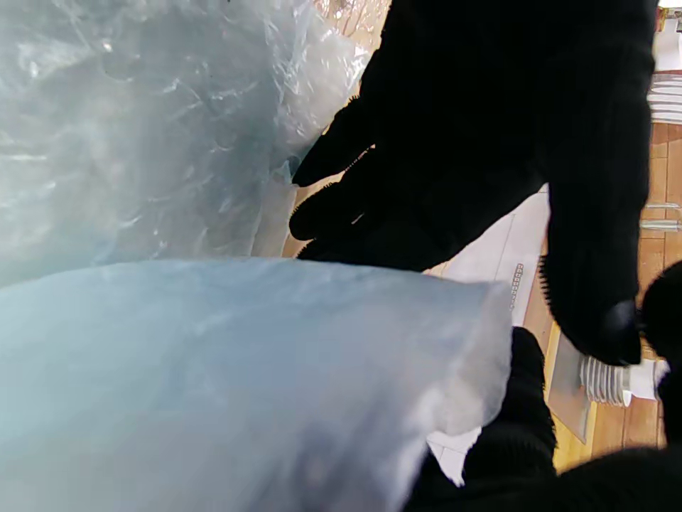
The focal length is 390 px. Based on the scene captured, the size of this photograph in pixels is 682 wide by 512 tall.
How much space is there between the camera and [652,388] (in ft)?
1.243

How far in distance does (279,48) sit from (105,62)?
3.22 inches

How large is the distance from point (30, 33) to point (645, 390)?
1.745ft

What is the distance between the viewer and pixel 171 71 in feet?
0.486

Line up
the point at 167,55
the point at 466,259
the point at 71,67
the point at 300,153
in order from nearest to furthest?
the point at 71,67
the point at 167,55
the point at 300,153
the point at 466,259

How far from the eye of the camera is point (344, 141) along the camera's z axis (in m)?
0.168

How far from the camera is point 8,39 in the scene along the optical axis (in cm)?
11.0

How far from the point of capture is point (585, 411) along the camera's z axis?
1.288ft

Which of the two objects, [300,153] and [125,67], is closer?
[125,67]

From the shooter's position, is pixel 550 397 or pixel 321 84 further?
pixel 550 397

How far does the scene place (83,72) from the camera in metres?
0.125

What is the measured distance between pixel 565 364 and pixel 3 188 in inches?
19.59

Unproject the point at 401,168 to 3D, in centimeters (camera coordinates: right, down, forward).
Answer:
(2.4, -3.4, 14.8)

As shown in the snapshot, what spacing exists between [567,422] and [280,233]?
380mm

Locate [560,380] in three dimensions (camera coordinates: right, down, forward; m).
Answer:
(0.254, 0.144, 0.422)

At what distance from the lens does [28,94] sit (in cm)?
11.4

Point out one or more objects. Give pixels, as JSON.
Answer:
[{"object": "bubble film", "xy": [202, 370]}]

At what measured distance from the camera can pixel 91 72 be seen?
12.6 centimetres
